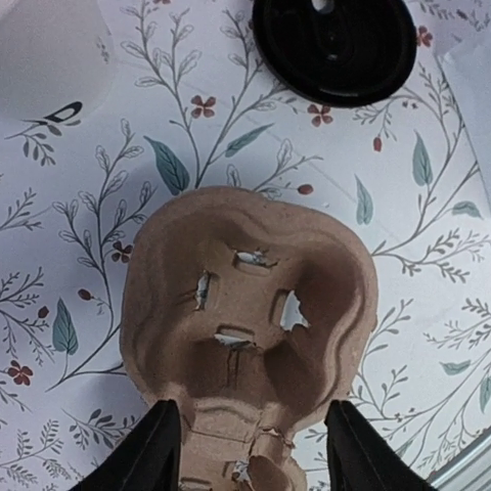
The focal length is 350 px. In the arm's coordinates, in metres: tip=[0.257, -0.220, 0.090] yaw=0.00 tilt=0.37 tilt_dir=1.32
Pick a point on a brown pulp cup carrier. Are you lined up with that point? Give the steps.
Brown pulp cup carrier: pixel (222, 255)
Going straight down, the gripper lands at: (238, 323)
Error right in the image ≈ -0.008 m
Error up in the image ≈ 0.037 m
Image right, in the arm's axes = (cos(yaw), sin(yaw)) = (cos(0.00), sin(0.00)) = (1.000, 0.000)
Image up, in the arm's axes = (-sin(yaw), cos(yaw)) = (0.000, 1.000)
Move = error right × image right + error up × image up = -0.008 × (1.000, 0.000) + 0.037 × (0.000, 1.000) = (-0.008, 0.037) m
Goal = tip + move = (0.257, -0.220) + (-0.008, 0.037) = (0.249, -0.183) m
Length of the move = √((-0.008)² + 0.037²) = 0.038 m
Lined up (within 0.02 m)? 0.038 ≥ 0.02, so no
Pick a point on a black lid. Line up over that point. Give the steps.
Black lid: pixel (345, 55)
Going straight down, the gripper lands at: (238, 323)
Error right in the image ≈ 0.059 m
Error up in the image ≈ 0.147 m
Image right, in the arm's axes = (cos(yaw), sin(yaw)) = (cos(0.00), sin(0.00)) = (1.000, 0.000)
Image up, in the arm's axes = (-sin(yaw), cos(yaw)) = (0.000, 1.000)
Move = error right × image right + error up × image up = 0.059 × (1.000, 0.000) + 0.147 × (0.000, 1.000) = (0.059, 0.147) m
Goal = tip + move = (0.257, -0.220) + (0.059, 0.147) = (0.316, -0.073) m
Length of the move = √(0.059² + 0.147²) = 0.158 m
Lined up already (within 0.02 m)? 0.158 ≥ 0.02, so no
